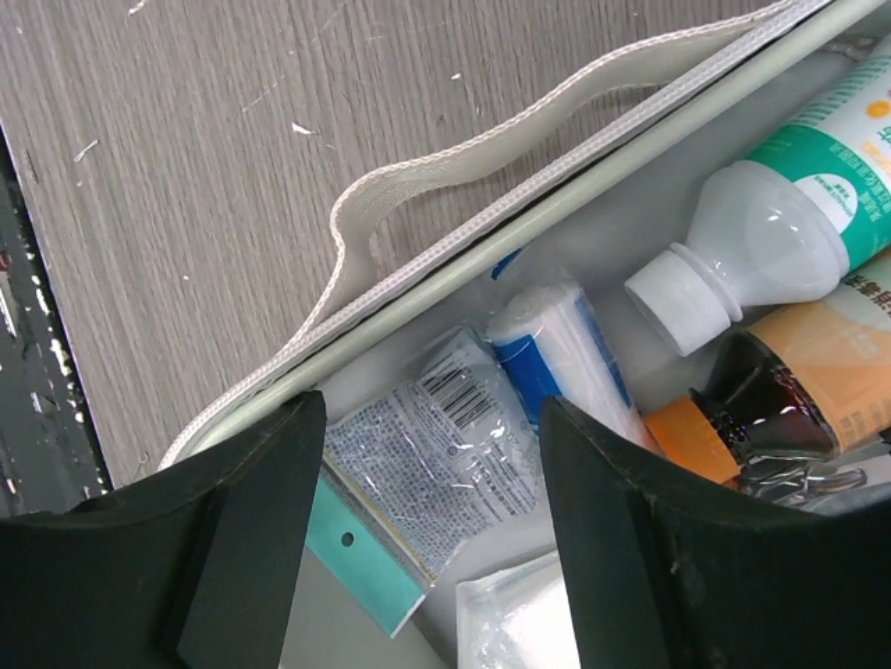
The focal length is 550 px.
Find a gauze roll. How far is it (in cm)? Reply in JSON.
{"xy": [549, 342], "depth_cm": 15.9}
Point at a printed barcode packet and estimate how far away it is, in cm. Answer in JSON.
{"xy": [440, 453], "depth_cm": 18.8}
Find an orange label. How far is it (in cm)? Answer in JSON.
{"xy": [833, 340], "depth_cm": 14.6}
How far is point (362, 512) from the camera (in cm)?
19.7
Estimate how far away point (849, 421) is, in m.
0.146
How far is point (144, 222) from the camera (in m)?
0.207
